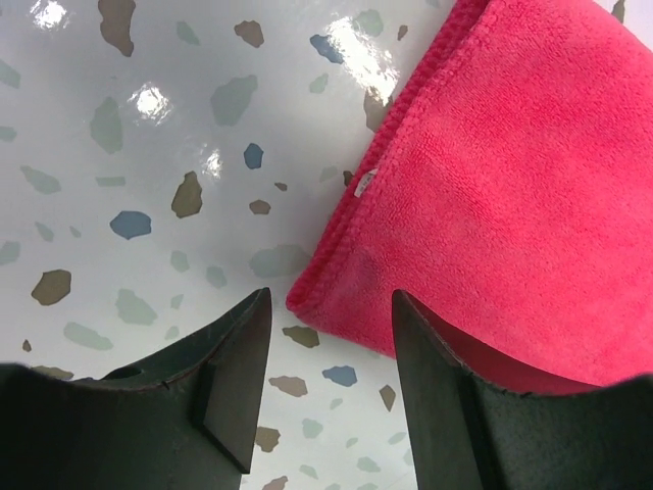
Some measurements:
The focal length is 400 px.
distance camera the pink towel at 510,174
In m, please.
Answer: 0.156 m from the camera.
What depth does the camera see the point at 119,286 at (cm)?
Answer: I'd estimate 17.1 cm.
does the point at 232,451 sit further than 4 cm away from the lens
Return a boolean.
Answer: True
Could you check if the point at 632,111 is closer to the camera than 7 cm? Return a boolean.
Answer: False
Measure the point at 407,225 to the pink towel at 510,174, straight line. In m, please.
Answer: They're about 0.045 m apart.
